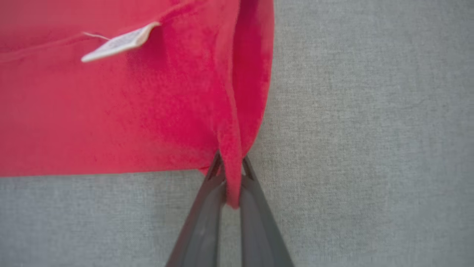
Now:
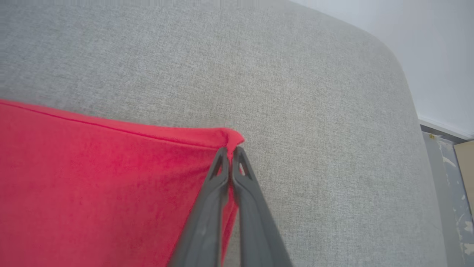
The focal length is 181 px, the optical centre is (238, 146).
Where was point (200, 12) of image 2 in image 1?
out of view
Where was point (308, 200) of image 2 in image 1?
[371, 18]
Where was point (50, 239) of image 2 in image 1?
[121, 96]
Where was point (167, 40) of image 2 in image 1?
out of view
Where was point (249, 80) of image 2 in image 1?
out of view
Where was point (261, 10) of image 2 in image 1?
out of view
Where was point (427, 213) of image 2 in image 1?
out of view
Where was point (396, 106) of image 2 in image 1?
out of view
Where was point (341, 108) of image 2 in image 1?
out of view
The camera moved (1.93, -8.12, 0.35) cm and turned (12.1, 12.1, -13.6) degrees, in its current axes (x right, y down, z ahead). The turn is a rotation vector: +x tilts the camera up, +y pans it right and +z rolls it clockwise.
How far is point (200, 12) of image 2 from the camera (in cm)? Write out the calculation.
Match in image 1: out of view, so can't triangulate
Depth by eye ~ 18.0 cm
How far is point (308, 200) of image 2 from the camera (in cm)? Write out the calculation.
Match in image 1: (371, 18)
Lens distortion: small
Without the rotation = (371, 18) rotated by (-12.1, -12.1, 13.6) degrees = (327, 102)
Shift in y = 102 - 200 = -98 px
Pixels from centre = 102 - 146 = -44 px
Depth = (focal length * move down - pixels from centre * move ahead) / shift = (181 * (-8.12) - (-44) * 0.35) / (-98) = (-1469.72 - (-15.4)) / (-98) = -1454.32 / (-98) = 14.8 cm
